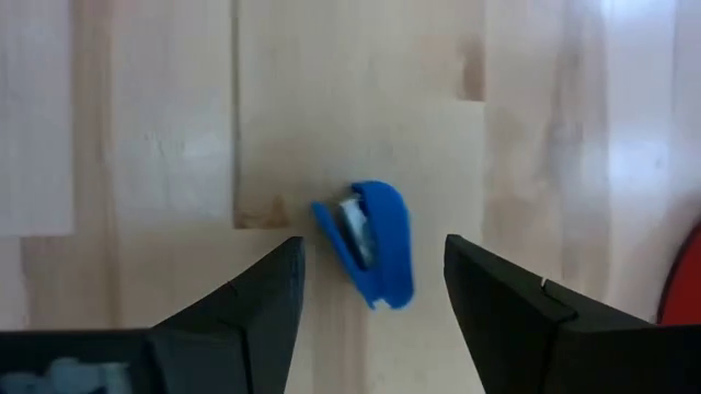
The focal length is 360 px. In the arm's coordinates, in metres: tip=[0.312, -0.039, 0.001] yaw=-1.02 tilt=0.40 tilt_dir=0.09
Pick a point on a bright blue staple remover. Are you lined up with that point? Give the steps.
Bright blue staple remover: at (371, 243)
Spot straight below the gripper: (383, 256)
Offset right in the picture ≈ -0.003 m
Offset up in the picture ≈ 0.004 m
Picture right, in the arm's axes = (cos(yaw), sin(yaw)) = (cos(-1.02), sin(-1.02)) = (0.523, -0.852)
Picture up, in the arm's axes = (-sin(yaw), cos(yaw)) = (0.852, 0.523)
Move = offset right × picture right + offset up × picture up = -0.003 × (0.523, -0.852) + 0.004 × (0.852, 0.523) = (0.002, 0.005) m
Goal = tip + move = (0.312, -0.039) + (0.002, 0.005) = (0.314, -0.034) m
Length of the move = √(0.002² + 0.005²) = 0.005 m
Lined up (within 0.02 m)? 0.005 < 0.02, so yes
